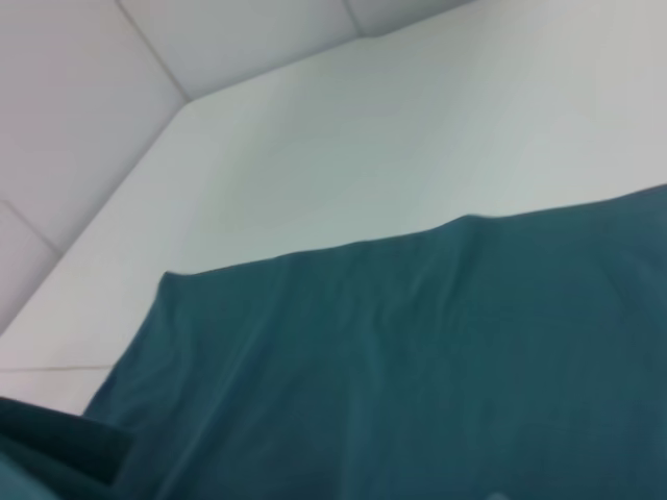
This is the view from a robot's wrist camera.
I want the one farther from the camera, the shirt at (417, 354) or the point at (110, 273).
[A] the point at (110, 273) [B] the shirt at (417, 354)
A
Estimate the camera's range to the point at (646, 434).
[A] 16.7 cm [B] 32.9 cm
B
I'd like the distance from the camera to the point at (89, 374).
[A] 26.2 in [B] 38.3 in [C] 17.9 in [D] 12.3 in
A
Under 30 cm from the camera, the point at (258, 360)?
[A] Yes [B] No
B
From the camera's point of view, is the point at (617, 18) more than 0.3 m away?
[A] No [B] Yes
B
